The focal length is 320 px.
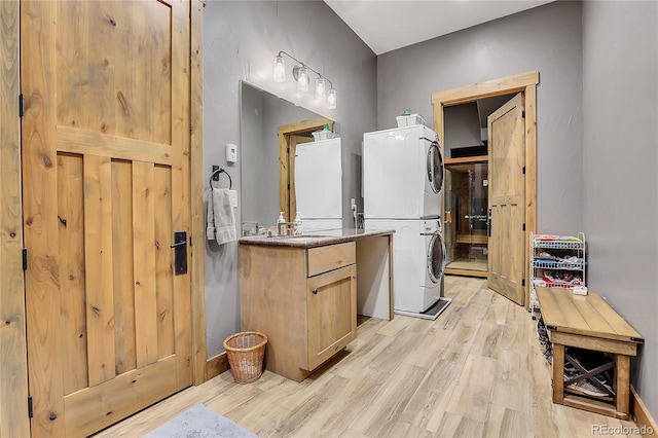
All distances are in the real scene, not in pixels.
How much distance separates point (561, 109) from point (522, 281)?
1806mm

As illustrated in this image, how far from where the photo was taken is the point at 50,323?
136 cm

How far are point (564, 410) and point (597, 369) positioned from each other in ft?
0.92

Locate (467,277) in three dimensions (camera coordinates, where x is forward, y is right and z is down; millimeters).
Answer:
(5039, 2198, 923)

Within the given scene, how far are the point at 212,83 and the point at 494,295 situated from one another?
12.4 feet

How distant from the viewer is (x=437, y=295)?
3.51m

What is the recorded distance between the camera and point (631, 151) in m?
1.74

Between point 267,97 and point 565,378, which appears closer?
point 565,378

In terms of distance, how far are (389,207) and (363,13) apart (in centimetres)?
204

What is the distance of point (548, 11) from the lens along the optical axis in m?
3.24

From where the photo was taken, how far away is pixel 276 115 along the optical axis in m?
2.49

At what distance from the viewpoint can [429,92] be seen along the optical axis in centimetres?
388

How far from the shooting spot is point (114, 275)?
1.57 meters

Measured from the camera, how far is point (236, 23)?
7.04ft

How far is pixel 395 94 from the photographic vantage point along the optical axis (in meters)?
4.10

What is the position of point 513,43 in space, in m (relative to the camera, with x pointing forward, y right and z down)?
(3.41, 1.99, -1.89)

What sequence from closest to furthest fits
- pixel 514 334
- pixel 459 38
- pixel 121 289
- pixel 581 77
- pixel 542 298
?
pixel 121 289, pixel 542 298, pixel 514 334, pixel 581 77, pixel 459 38

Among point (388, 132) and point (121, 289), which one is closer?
point (121, 289)

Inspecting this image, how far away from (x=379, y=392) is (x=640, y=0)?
8.15 feet

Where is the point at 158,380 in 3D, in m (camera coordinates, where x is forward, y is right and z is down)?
(1.74, -0.93, 0.89)

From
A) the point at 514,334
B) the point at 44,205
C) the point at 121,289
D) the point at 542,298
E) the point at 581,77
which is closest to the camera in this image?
the point at 44,205

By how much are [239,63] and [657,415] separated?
2.87 m

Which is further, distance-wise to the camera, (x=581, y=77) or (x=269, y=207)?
(x=581, y=77)
